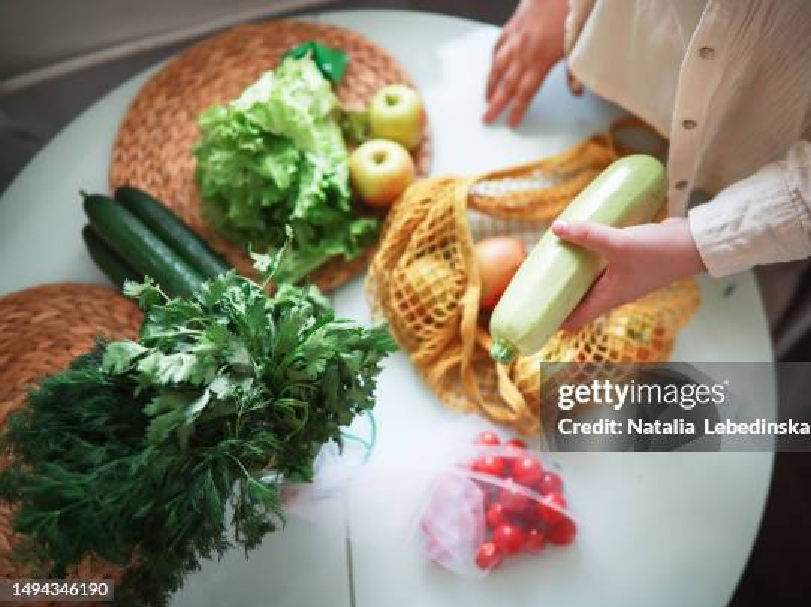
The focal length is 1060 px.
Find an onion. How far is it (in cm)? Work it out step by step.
Pixel: (497, 266)
Opposite edges: (484, 310), (506, 238)
Apparent span = √((506 - 484)² + (310 - 238)²) = 75 px
Real span ≈ 7.9 cm
Depth = focal length × real span / apparent span = 1060 × 7.9 / 75 = 111.7 cm
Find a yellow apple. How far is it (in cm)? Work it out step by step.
Pixel: (380, 171)
Opposite edges: (373, 207), (386, 139)
Apparent span = √((386 - 373)² + (207 - 139)²) = 69 px
Real span ≈ 7.4 cm
Depth = focal length × real span / apparent span = 1060 × 7.4 / 69 = 113.7 cm
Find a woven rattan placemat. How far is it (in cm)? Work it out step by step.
Pixel: (225, 81)
Opposite edges: (111, 171), (383, 51)
Apparent span = √((383 - 111)² + (171 - 51)²) = 297 px
Real span ≈ 34.3 cm
Depth = focal length × real span / apparent span = 1060 × 34.3 / 297 = 122.4 cm
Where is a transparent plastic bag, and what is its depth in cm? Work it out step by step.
Pixel: (445, 497)
Opposite edges: (289, 488), (573, 515)
Apparent span = √((573 - 289)² + (515 - 488)²) = 285 px
Real span ≈ 28.3 cm
Depth = focal length × real span / apparent span = 1060 × 28.3 / 285 = 105.3 cm
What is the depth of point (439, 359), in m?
1.116
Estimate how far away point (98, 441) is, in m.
0.887
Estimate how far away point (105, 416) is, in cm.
87.5
